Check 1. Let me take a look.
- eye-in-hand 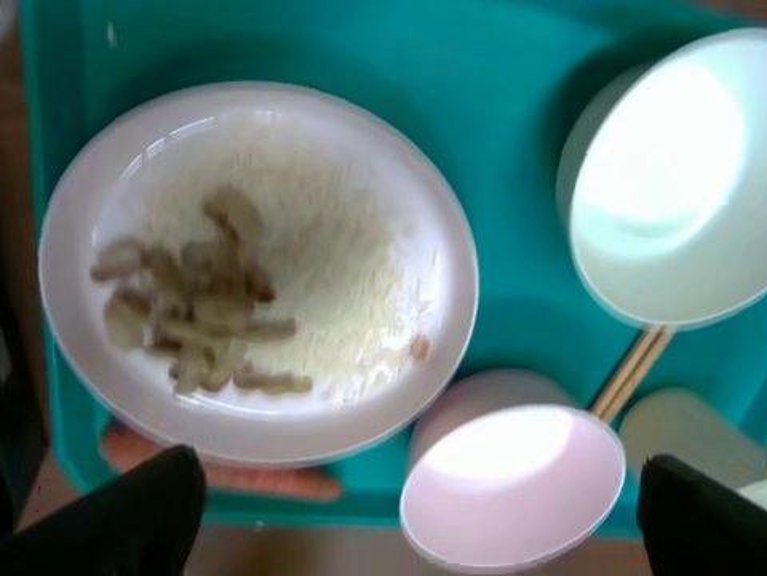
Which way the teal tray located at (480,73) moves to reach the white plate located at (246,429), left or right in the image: left.
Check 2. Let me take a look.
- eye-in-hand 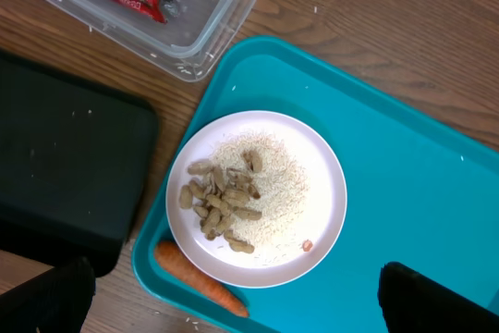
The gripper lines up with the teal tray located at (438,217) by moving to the right.
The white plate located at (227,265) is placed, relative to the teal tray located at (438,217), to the left in this shot.
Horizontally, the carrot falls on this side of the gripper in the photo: left
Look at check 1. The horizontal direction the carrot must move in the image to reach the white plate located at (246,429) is right.
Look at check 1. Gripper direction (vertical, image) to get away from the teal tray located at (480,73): down.
